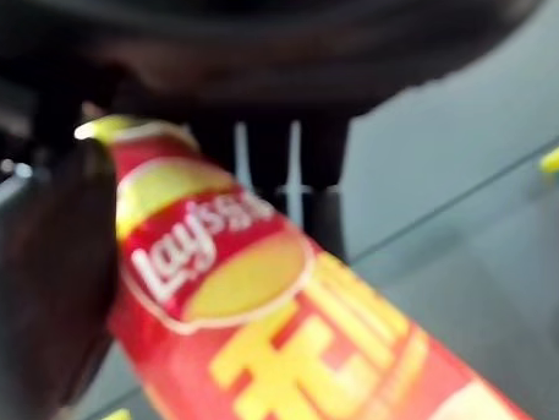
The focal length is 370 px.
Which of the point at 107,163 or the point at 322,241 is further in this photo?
the point at 322,241

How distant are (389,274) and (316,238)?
226 mm

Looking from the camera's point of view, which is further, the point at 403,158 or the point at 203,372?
the point at 403,158

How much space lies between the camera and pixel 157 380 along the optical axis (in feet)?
0.247

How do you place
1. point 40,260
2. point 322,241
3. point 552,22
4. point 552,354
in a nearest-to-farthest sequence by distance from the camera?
point 40,260
point 322,241
point 552,354
point 552,22

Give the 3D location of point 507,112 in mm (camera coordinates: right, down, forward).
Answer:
(206, -89, 349)

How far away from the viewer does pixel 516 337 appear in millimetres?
302

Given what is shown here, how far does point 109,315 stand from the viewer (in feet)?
0.254

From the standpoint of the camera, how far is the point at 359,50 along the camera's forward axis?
0.058 metres

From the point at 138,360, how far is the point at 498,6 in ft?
0.296

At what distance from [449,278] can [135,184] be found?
0.300m

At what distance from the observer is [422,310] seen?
0.314 metres

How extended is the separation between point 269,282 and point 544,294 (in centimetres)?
31.6

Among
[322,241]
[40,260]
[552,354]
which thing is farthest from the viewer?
[552,354]

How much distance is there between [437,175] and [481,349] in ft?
0.479

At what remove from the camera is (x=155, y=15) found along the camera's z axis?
0.048m

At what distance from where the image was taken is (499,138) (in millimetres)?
343

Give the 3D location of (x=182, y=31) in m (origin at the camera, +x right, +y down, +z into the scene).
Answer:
(-0.013, -0.025, 0.050)

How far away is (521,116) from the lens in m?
0.346

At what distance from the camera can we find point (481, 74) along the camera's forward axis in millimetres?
361

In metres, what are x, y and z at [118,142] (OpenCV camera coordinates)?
(-0.038, -0.016, 0.084)

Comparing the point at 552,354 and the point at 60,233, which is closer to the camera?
the point at 60,233

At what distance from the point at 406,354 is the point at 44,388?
0.234ft
